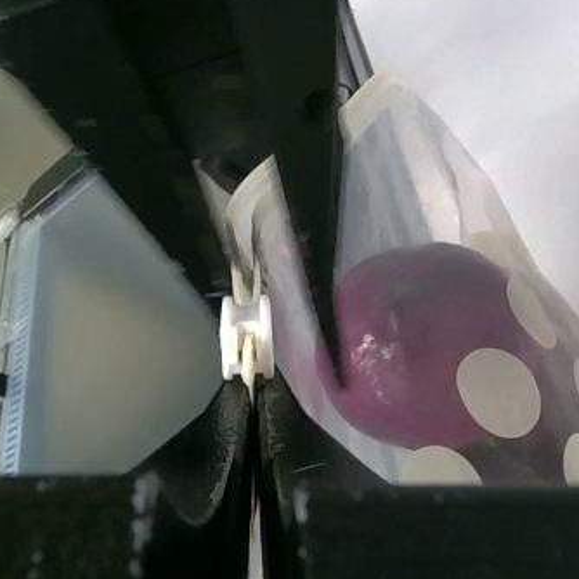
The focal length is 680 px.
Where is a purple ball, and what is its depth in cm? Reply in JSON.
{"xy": [425, 305], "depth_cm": 22.9}
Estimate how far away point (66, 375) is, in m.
0.719
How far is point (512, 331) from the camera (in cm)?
23.7
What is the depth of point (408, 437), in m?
0.207
